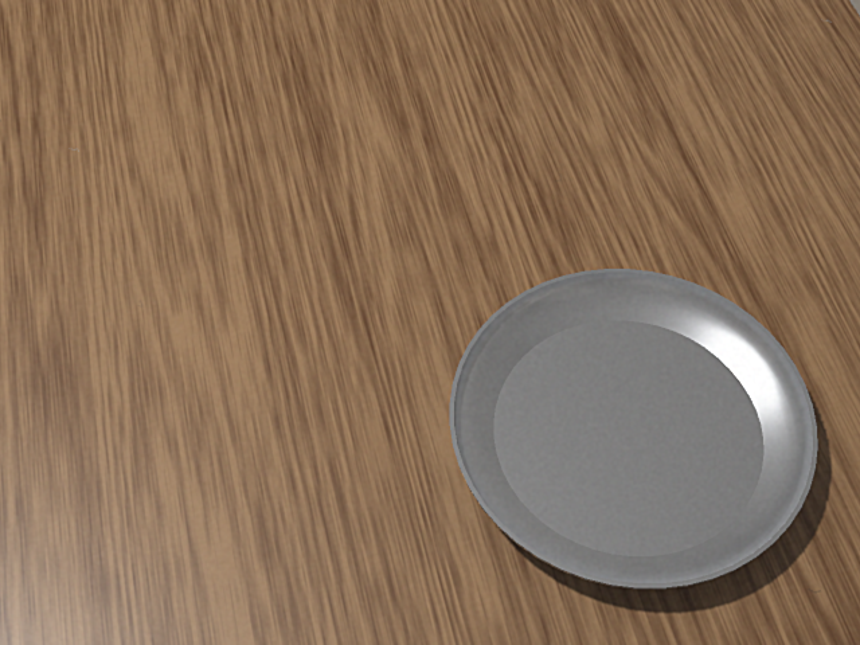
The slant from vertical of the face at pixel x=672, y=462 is 90°.
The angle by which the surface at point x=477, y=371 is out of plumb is 54°.
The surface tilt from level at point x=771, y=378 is 33°.
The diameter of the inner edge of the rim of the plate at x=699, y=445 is 5.6 in.
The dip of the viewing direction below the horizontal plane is 55°.
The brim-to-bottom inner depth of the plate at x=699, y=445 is 0.5 in.
